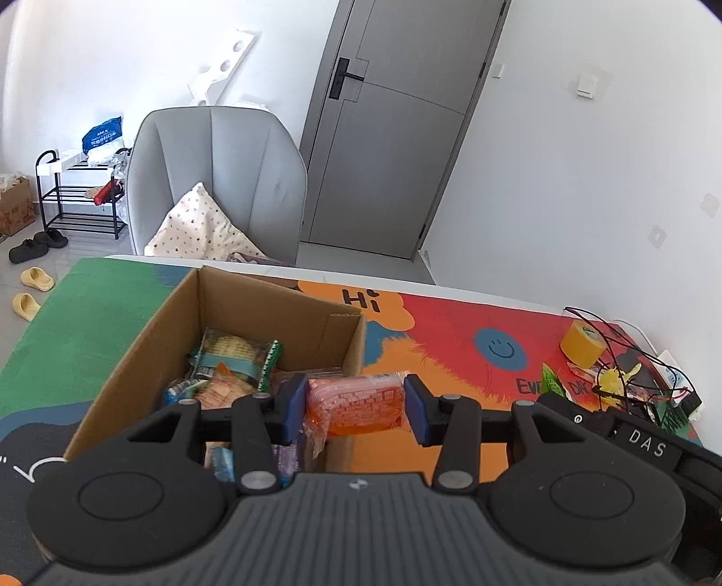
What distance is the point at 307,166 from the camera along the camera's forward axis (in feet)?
5.69

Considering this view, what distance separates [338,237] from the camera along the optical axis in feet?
6.74

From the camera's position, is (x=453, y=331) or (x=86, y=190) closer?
(x=453, y=331)

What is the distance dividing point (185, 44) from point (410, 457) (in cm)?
194.9

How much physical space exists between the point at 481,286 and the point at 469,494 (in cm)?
152.5

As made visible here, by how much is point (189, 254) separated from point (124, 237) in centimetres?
136.2

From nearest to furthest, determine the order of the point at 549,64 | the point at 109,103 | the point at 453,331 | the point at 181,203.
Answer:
the point at 453,331
the point at 181,203
the point at 549,64
the point at 109,103

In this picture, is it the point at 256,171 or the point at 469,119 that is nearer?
the point at 256,171

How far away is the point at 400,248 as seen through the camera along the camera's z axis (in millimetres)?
2159

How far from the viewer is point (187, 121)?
64.9 cm

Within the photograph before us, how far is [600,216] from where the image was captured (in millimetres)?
835

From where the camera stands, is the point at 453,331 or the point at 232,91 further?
the point at 232,91

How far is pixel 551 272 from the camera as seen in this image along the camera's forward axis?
104.8 cm

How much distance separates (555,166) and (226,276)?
125.0 cm

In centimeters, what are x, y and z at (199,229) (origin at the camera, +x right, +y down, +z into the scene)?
(-36.6, -17.1, 71.1)

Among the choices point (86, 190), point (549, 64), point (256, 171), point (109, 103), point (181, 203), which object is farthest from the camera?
point (86, 190)

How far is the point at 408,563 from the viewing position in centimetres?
3.9

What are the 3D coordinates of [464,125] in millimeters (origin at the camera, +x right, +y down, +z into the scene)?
(621, -1022, 1671)

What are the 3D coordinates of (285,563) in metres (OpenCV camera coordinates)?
(-0.011, 0.039, 0.039)

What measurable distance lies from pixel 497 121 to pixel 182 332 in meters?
1.71

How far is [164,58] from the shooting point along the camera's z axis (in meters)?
1.19

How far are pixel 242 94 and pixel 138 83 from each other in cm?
62.6

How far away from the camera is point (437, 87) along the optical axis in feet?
5.00
